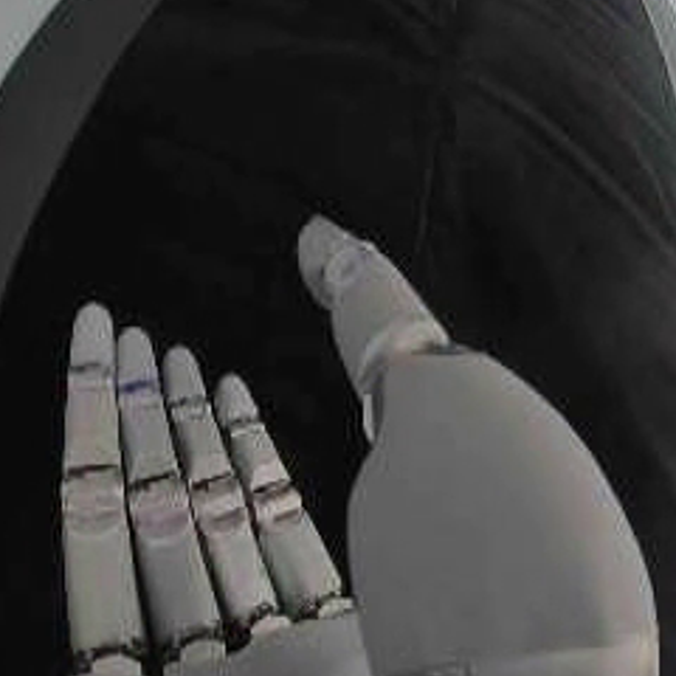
From where this photo was taken, how far away is the spot at <553, 35>? Measure in centimeters. Tell me briefly.
Answer: Looks like 110.5 centimetres.
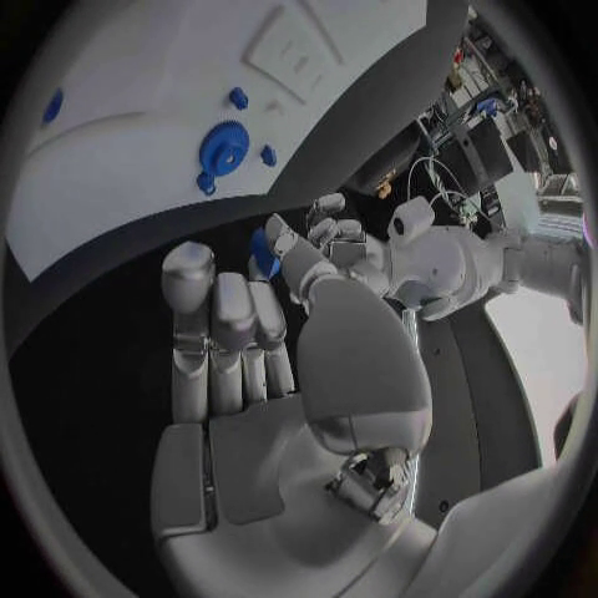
From where this photo was taken, how far away is the spot at <427, 330>? Measure in centimeters. Tell me briefly.
Answer: Looks like 185.0 centimetres.
